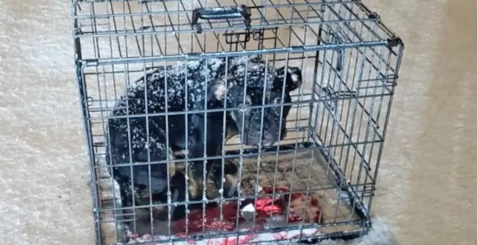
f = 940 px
Question: Camera-to-corner post of cage near (387, 113) range?
A: 2.54 m
B: 1.51 m
Answer: A

